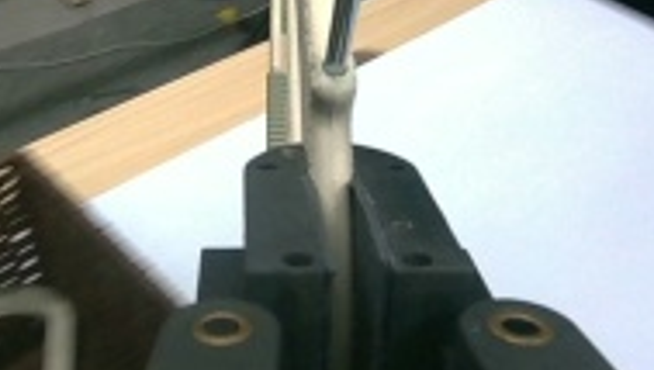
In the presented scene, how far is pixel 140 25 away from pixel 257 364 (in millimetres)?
1778

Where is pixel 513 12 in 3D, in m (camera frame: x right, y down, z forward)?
(0.174, -0.164, 0.719)

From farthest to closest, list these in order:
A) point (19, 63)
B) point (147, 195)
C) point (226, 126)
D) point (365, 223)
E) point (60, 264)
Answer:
1. point (19, 63)
2. point (226, 126)
3. point (147, 195)
4. point (60, 264)
5. point (365, 223)

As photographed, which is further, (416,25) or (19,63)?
(19,63)

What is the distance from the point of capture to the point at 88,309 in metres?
0.374

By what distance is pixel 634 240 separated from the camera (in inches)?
20.46

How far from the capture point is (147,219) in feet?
1.570

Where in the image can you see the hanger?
(320, 53)

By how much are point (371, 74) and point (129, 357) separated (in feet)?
1.122

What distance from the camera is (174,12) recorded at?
5.906 ft

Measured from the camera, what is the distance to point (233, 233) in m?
0.479

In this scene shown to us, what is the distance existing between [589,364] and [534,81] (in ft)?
1.969

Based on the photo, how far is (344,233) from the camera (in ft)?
0.340

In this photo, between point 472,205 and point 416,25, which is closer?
point 472,205

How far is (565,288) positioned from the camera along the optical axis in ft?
1.583

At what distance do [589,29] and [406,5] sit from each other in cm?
17.1

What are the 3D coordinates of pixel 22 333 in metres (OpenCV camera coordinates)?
(-0.162, 0.079, 0.389)

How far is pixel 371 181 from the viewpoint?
0.103m
